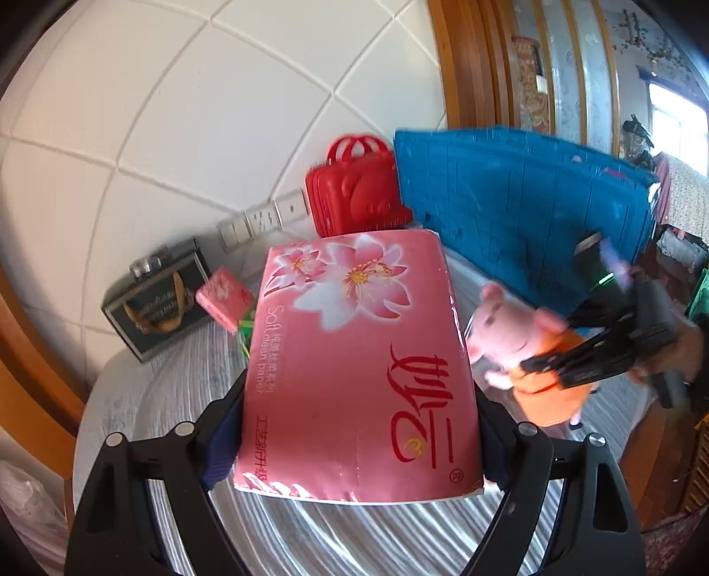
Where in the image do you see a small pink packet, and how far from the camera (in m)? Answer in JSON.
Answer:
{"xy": [224, 299], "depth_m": 0.506}

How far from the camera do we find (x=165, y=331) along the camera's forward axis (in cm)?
50.5

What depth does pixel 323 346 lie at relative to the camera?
0.296 feet

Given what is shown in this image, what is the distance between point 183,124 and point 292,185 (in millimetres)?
340

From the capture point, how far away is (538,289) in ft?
1.288

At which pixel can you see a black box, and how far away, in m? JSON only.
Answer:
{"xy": [155, 297], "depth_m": 0.469}

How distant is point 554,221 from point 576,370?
0.227m

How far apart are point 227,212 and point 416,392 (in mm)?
664

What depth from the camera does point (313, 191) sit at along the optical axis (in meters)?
0.634

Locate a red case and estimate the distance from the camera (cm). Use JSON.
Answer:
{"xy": [355, 195], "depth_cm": 61.8}

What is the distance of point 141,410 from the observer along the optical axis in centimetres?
39.2

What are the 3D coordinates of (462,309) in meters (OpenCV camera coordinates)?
(0.208, 0.019, 0.487)

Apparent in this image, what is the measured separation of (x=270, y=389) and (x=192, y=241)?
0.596 metres

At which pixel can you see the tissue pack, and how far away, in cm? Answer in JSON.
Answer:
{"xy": [359, 368], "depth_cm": 8.6}

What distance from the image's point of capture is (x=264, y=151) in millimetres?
581

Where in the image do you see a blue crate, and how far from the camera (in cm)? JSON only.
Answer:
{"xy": [523, 208], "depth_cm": 34.5}

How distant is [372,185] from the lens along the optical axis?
0.628m

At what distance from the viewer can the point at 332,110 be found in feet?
2.028

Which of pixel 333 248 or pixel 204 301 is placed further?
pixel 204 301

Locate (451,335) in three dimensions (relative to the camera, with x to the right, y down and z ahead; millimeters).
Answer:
(34, 12, 90)

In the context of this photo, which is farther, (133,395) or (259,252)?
(259,252)

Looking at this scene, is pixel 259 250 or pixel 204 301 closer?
pixel 204 301
